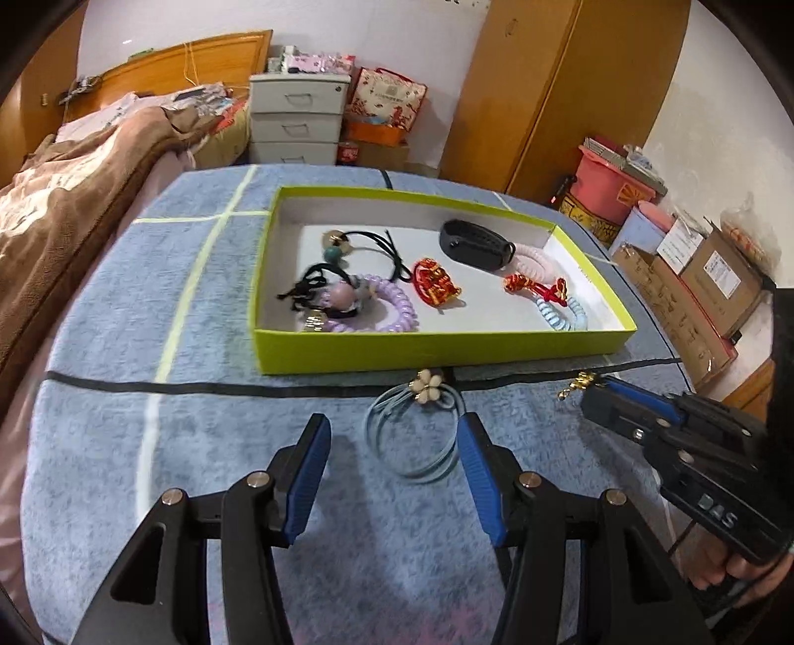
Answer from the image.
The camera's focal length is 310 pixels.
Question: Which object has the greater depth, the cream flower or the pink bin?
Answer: The pink bin lies farther out.

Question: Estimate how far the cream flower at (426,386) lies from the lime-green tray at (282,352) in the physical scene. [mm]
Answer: Just about 68 mm.

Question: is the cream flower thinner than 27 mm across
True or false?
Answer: True.

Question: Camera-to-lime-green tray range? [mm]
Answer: Somewhere near 129 mm.

